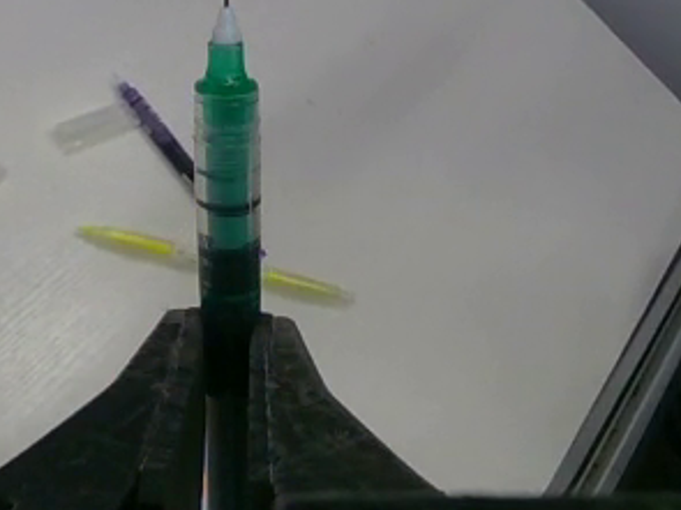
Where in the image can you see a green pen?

(229, 160)

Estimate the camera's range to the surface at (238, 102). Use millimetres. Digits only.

130

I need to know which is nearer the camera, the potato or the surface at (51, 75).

not in frame

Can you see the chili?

no

